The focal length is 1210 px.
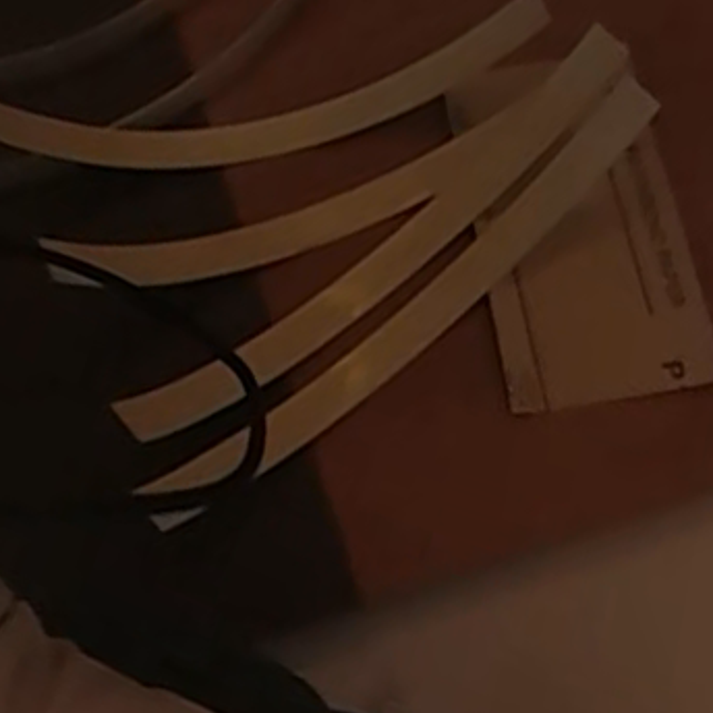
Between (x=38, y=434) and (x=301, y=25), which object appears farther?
(x=301, y=25)

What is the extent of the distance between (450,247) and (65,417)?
205 millimetres

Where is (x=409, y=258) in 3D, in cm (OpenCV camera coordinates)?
(2.6, -4.9, 59.4)

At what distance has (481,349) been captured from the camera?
587 millimetres

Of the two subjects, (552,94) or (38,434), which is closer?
(38,434)

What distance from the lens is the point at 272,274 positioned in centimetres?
58.8

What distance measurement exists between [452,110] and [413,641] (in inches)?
10.10

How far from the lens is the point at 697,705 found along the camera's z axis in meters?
0.561

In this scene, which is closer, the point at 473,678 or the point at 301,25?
the point at 473,678

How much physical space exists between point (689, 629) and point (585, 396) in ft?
0.373

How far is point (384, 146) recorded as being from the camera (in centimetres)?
60.3

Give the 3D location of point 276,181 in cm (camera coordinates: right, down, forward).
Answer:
(-4.0, -8.8, 60.2)

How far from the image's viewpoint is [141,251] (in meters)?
0.566

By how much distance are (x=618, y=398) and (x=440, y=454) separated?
88mm

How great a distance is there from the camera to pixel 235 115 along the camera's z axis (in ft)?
2.066

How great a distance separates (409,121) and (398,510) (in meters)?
0.192

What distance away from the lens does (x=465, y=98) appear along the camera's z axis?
0.598 m

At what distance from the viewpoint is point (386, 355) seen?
0.574m

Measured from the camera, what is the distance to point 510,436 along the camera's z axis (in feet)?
1.903

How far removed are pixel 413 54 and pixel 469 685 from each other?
30.5cm

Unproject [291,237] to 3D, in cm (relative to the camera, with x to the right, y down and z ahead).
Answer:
(-3.2, -5.9, 59.1)
